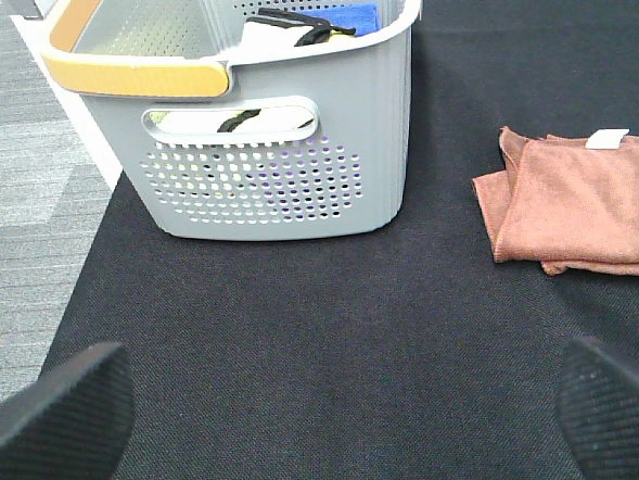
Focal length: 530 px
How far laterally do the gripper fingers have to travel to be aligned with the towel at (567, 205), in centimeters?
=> 17.2 centimeters right.
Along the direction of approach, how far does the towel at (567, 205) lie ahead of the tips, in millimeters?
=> About 284 millimeters.
